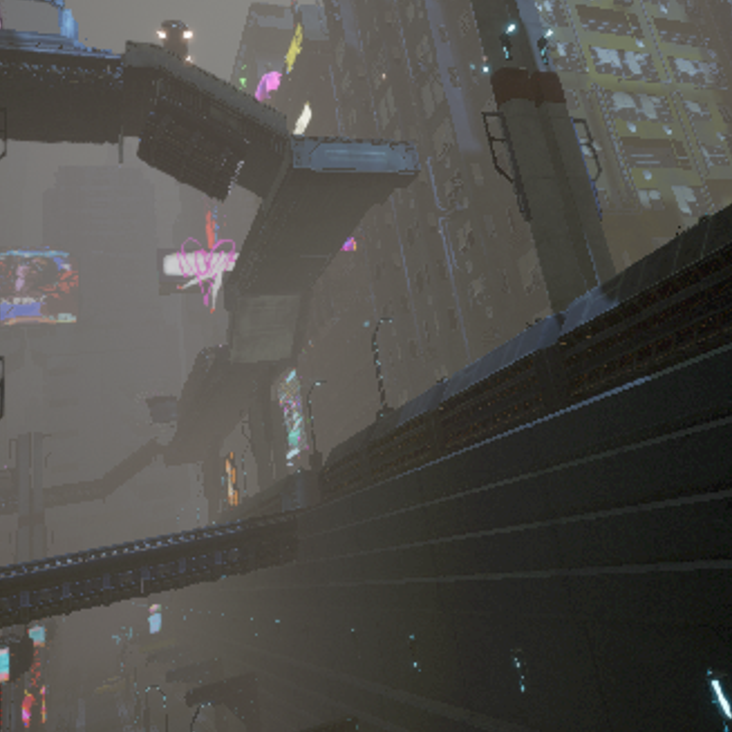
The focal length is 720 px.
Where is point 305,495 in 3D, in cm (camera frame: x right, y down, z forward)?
(-268, 604, 3756)

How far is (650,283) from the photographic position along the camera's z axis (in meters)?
11.6

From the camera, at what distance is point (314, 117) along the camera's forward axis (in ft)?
201

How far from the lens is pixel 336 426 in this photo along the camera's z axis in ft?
211

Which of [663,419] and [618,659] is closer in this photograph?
[663,419]

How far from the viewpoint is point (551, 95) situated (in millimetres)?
19664

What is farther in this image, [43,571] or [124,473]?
[124,473]

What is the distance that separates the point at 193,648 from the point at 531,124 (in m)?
61.8

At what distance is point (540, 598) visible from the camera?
15.0 metres

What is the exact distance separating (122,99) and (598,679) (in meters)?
27.3

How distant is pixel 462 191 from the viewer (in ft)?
119

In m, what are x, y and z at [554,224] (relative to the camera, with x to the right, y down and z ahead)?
(5.12, -3.84, 18.48)

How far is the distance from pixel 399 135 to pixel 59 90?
2068cm

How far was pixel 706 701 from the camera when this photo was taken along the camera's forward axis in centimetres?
1124

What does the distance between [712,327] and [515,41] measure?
13.1 meters

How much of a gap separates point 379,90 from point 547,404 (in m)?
36.1

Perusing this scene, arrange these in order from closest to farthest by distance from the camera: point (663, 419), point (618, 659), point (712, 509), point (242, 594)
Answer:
1. point (712, 509)
2. point (663, 419)
3. point (618, 659)
4. point (242, 594)

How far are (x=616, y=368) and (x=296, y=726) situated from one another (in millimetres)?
28395

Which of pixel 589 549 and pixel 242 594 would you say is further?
pixel 242 594

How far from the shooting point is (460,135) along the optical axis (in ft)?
119

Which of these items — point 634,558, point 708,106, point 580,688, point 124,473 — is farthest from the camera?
point 124,473

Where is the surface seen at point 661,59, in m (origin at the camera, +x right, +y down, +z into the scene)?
(17.59, -18.19, 38.43)

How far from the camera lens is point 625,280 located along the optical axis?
494 inches
